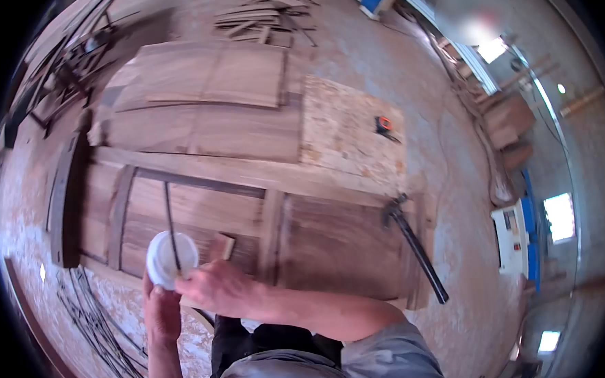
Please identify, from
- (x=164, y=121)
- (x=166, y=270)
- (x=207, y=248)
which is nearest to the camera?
(x=166, y=270)

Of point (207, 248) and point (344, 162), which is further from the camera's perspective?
point (344, 162)

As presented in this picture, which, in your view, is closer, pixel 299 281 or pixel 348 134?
pixel 299 281

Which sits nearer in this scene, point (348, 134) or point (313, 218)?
point (313, 218)

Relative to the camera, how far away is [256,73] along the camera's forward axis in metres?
0.616

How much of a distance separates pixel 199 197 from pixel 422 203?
687 mm

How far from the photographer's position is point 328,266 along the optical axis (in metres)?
0.526

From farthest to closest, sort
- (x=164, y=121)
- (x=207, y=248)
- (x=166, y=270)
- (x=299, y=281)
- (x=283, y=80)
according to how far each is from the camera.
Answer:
(x=283, y=80) > (x=164, y=121) > (x=299, y=281) > (x=207, y=248) > (x=166, y=270)

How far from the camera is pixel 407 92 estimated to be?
1992 mm

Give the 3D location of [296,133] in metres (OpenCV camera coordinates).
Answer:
(-0.018, -0.172, 0.635)

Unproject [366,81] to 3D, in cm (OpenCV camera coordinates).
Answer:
(60.1, -104.0, 177.4)

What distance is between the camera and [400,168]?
737mm

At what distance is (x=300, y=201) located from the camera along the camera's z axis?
555 millimetres

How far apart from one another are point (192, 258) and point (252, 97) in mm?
483

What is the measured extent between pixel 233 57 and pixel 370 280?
85.6cm

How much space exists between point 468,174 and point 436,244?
3.437ft

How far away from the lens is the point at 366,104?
76.5cm

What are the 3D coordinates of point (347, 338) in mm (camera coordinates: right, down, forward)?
(61, 215, 243)

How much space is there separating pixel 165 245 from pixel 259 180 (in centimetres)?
28.8

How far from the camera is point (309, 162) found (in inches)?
25.19

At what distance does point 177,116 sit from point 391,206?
2.375ft

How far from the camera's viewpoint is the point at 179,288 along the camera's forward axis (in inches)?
9.36

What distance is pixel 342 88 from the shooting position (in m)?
0.753
